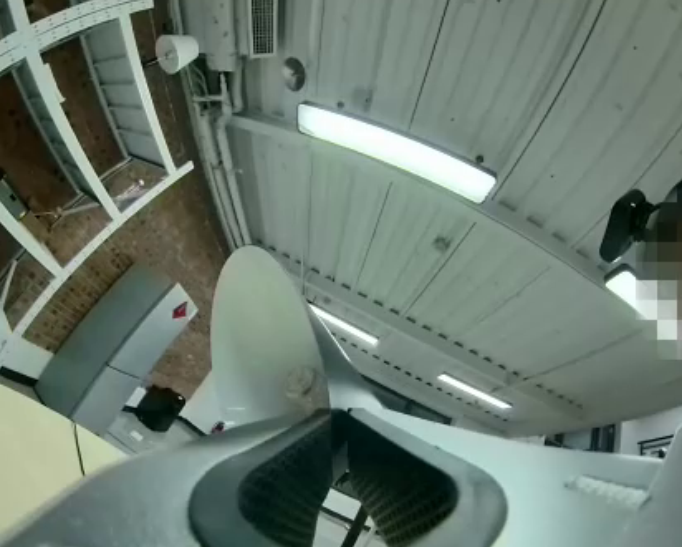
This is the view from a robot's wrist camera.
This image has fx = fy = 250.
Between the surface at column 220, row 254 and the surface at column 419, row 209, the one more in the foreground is the surface at column 419, row 209.
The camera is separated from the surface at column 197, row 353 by 3.34 m.
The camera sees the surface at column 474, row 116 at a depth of 1.26 m.
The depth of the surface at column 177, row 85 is 1.51 m.
